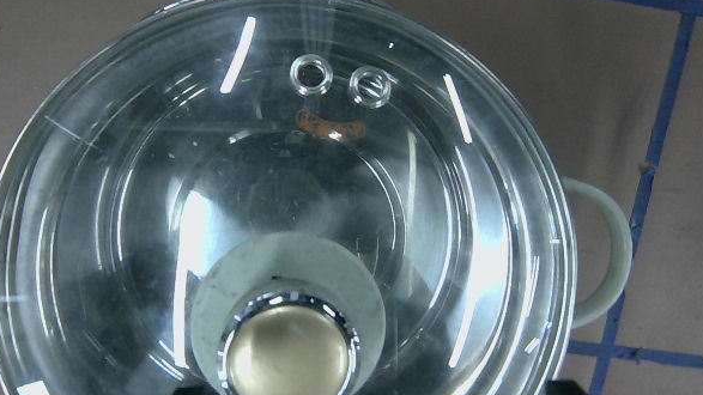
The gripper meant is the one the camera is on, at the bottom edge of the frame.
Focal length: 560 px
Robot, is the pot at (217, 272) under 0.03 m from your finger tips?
No.
